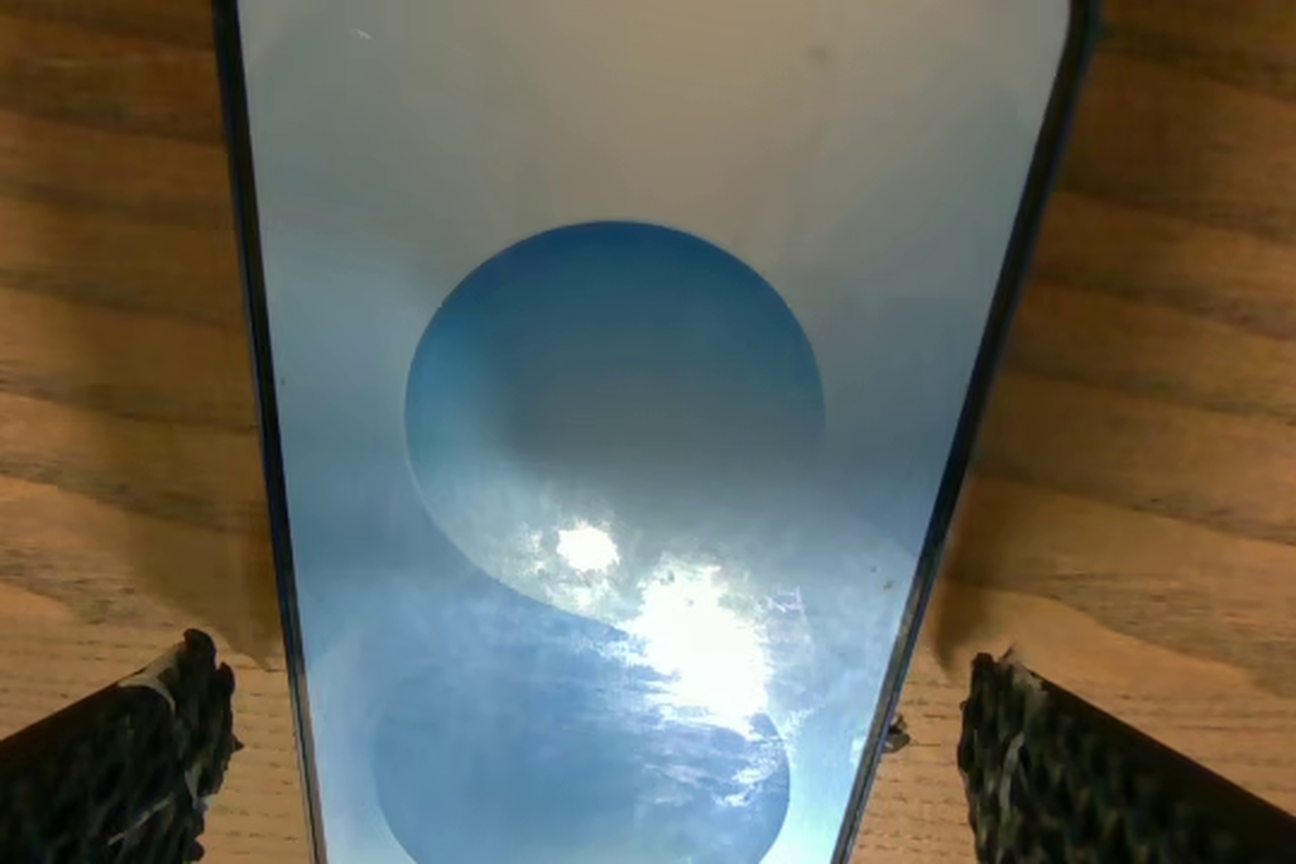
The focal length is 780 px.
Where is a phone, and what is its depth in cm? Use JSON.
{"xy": [634, 224], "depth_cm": 7.6}
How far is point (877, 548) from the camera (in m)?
0.092
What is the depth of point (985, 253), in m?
0.080
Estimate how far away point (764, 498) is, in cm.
8.8
